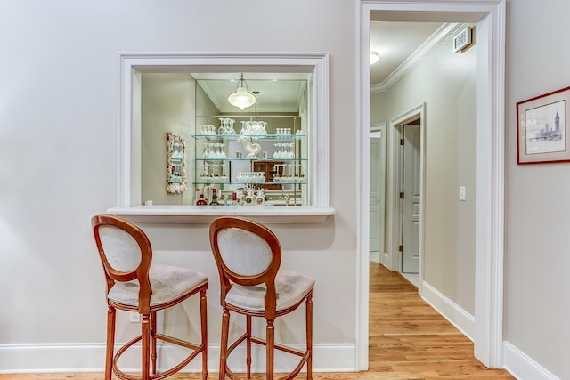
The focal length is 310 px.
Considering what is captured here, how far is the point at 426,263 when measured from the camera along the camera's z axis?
339 centimetres

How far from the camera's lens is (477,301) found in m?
2.19

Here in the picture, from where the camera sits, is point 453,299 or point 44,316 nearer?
point 44,316

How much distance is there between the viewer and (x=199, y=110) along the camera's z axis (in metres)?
4.65

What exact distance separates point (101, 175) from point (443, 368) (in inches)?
103

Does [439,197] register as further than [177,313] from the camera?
Yes

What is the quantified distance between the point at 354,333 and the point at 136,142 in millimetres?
1933

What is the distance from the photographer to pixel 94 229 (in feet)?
5.17

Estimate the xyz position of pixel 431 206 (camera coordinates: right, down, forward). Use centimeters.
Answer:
(154, 17, 328)

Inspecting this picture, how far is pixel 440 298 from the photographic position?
3.04m

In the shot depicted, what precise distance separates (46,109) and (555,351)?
3387mm

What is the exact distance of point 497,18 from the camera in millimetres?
2066

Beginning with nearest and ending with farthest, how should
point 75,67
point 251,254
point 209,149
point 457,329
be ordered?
point 251,254 → point 75,67 → point 457,329 → point 209,149

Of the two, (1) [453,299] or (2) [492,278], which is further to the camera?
(1) [453,299]

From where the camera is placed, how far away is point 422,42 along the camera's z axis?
10.8 feet

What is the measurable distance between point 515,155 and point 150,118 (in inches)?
114

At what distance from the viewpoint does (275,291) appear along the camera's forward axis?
1.53 metres

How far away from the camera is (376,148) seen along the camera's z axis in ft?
17.8

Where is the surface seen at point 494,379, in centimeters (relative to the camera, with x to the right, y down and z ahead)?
(132, 119, 197)

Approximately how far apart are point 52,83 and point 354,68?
6.43 ft

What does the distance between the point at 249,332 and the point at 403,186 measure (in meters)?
3.35

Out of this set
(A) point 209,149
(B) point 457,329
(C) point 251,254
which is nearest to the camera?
(C) point 251,254

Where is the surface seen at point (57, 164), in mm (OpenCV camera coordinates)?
(-1487, -169, 2045)
